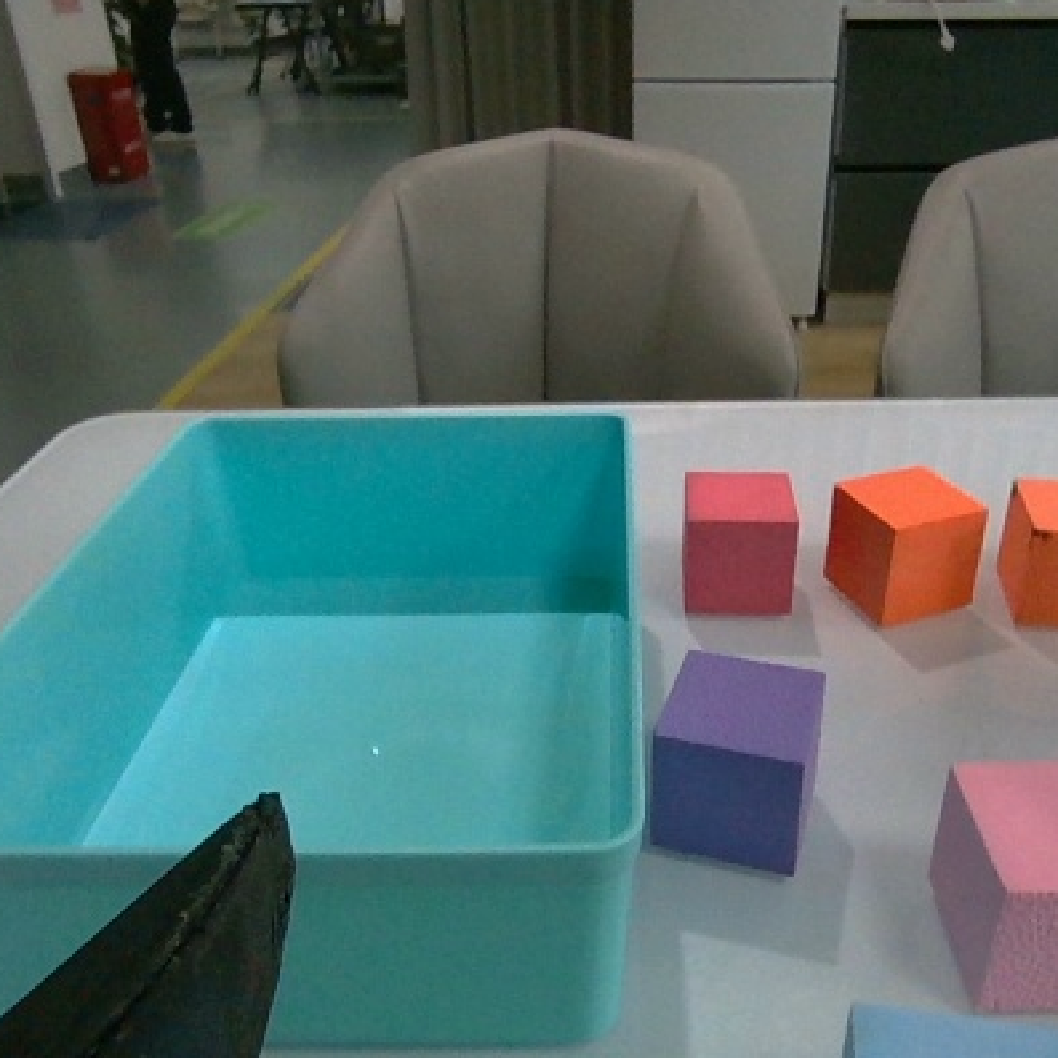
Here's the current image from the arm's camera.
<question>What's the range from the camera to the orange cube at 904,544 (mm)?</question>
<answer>543 mm</answer>
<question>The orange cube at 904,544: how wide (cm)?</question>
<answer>7.8 cm</answer>
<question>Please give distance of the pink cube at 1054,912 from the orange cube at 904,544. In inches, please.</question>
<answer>9.5 in</answer>
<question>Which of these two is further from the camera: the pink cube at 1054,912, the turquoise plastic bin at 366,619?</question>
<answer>the turquoise plastic bin</answer>
